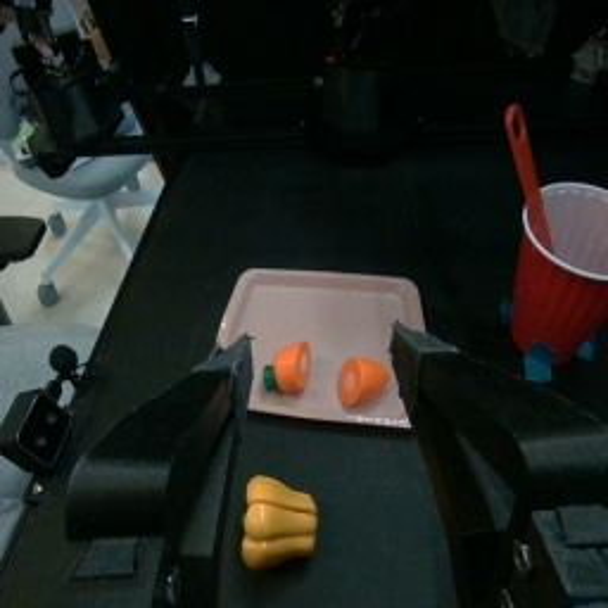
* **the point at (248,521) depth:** 25.8 centimetres
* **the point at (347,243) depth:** 49.0 centimetres
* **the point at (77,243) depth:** 161.6 centimetres
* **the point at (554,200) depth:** 32.2 centimetres
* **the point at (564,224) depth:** 33.0 centimetres
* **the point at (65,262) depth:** 170.6 centimetres
